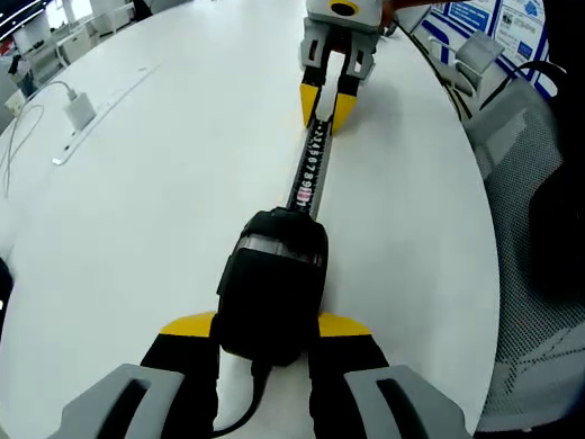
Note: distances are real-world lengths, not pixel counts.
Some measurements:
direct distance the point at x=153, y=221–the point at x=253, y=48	41.1 centimeters
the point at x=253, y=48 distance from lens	39.7 centimeters
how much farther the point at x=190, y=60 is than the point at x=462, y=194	12.7 centimeters
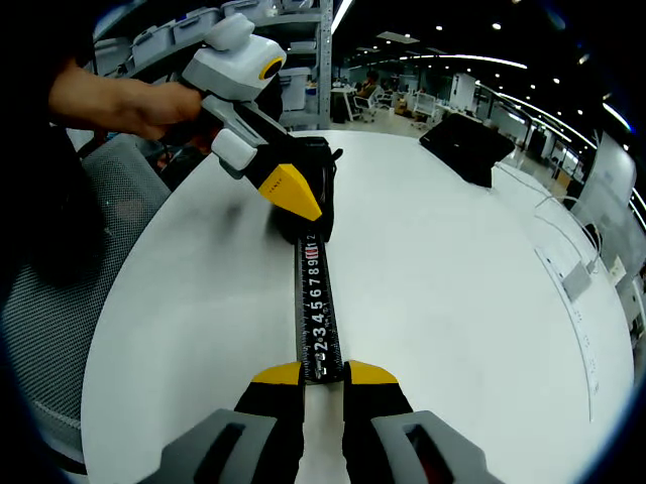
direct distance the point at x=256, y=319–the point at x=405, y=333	11.2 centimeters
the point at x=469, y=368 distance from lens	12.1 centimeters
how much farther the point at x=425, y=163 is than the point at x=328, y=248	17.0 centimeters
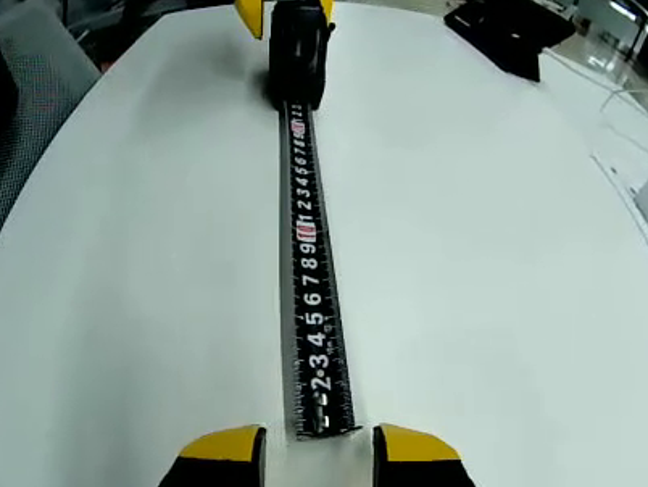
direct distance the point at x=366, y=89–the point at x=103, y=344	30.0 centimeters
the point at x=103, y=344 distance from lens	14.4 centimeters
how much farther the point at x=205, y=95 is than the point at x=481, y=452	15.4 centimeters
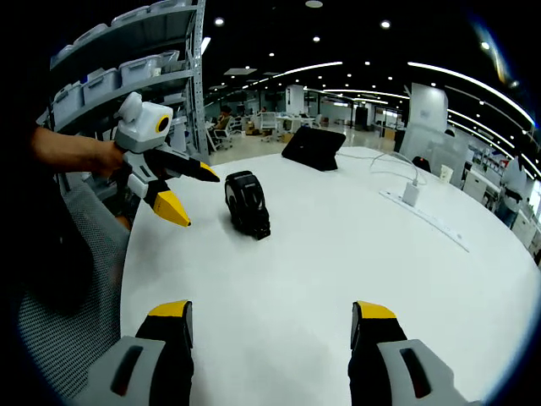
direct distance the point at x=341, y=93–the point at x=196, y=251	657.2 centimeters
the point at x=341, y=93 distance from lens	470.3 centimeters
